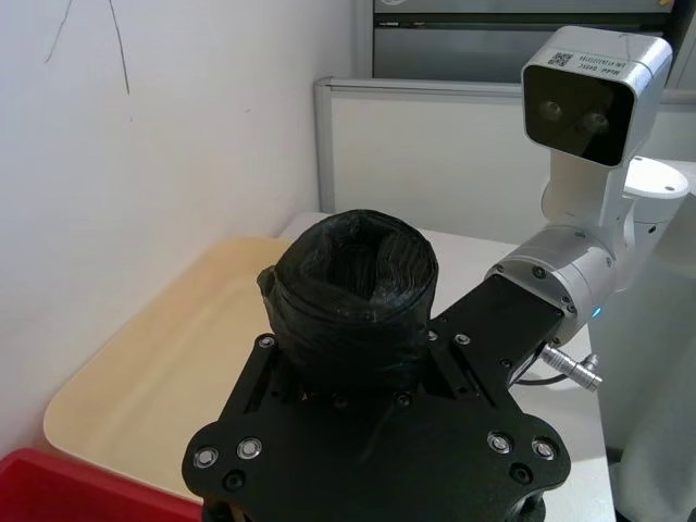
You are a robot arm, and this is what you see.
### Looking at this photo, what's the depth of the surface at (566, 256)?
21.9 cm.

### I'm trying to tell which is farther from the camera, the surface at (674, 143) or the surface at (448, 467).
The surface at (674, 143).

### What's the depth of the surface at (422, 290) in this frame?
12.9 cm.

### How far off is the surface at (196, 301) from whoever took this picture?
60.8 cm.

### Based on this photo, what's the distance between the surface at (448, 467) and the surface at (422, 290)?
4.9 cm.

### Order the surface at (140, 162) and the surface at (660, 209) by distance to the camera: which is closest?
The surface at (660, 209).

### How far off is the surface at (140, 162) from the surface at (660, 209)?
47.8 cm.

